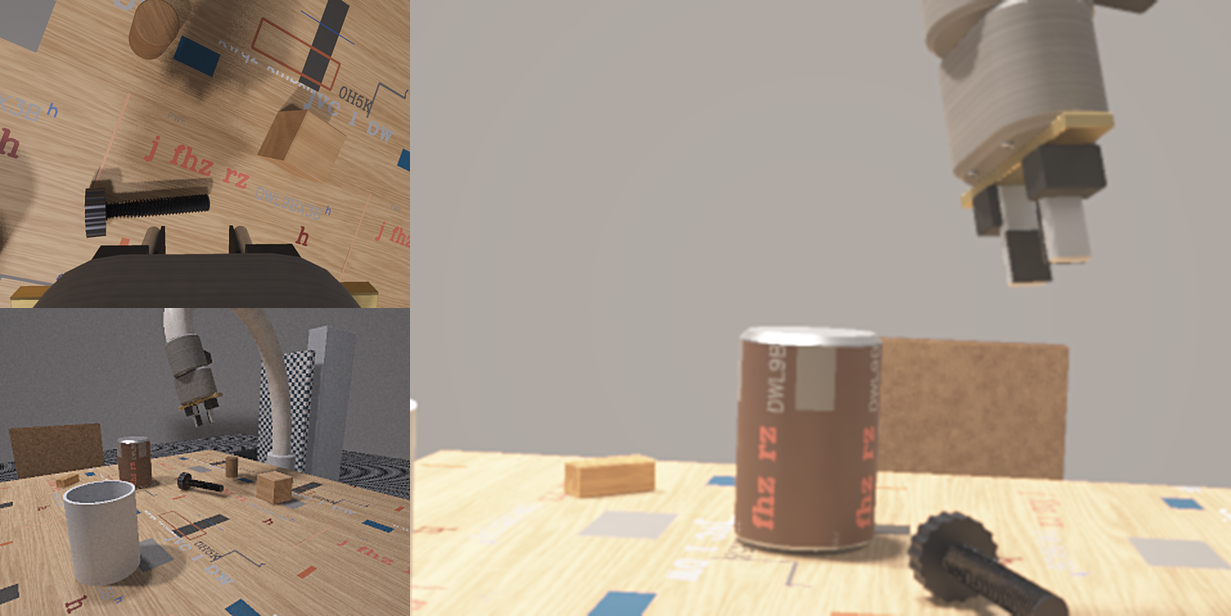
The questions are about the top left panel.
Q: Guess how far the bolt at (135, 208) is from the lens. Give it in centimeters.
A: Approximately 24.4cm.
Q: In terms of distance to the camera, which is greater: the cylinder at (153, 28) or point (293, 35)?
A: Point (293, 35).
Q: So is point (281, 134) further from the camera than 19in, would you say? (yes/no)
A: No.
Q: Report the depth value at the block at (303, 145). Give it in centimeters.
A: Approximately 25.9cm.
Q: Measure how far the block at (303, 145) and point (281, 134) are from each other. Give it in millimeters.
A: Approximately 26mm.
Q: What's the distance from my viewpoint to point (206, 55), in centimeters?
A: Approximately 27.5cm.
